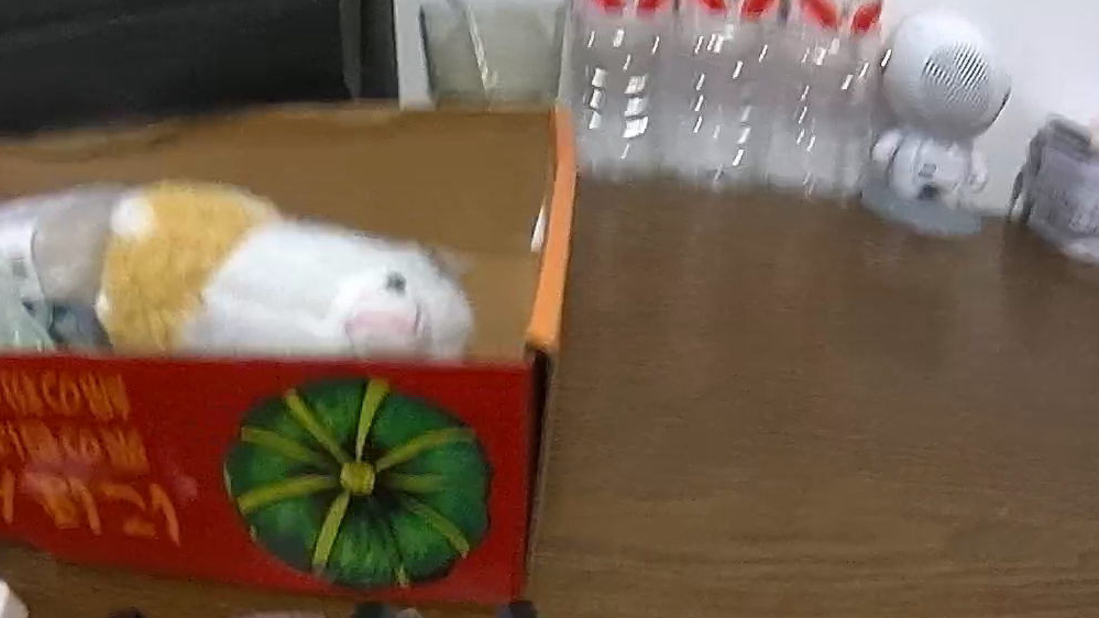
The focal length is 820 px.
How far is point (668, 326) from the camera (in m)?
0.318
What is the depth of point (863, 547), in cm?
20.7
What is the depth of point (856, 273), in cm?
36.3
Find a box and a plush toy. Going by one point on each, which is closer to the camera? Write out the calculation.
Box: pixel (66, 452), depth ≈ 18.2 cm
Plush toy: pixel (207, 268), depth ≈ 23.2 cm
Compare the depths: 18.2 < 23.2
Closer to the camera: box
